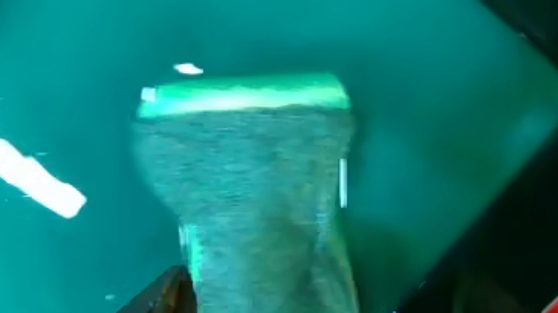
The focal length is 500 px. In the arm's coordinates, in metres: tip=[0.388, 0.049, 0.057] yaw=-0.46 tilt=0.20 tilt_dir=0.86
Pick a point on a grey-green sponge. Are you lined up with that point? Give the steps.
Grey-green sponge: pixel (249, 176)
Where the gripper would land: (316, 202)
Offset right in the image ~ -0.017 m
Offset up in the image ~ 0.008 m
Image right, in the arm's axes = (cos(yaw), sin(yaw)) = (cos(-0.46), sin(-0.46)) = (0.896, -0.444)
Image up, in the arm's axes = (-sin(yaw), cos(yaw)) = (0.444, 0.896)
Move = offset right * image right + offset up * image up = -0.017 * (0.896, -0.444) + 0.008 * (0.444, 0.896) = (-0.012, 0.015) m
Goal = tip + move = (0.388, 0.049) + (-0.012, 0.015) = (0.376, 0.064) m
Distance to move = sqrt((-0.012)**2 + 0.015**2) = 0.019 m
Lined up (within 0.02 m)? 0.019 < 0.02, so yes
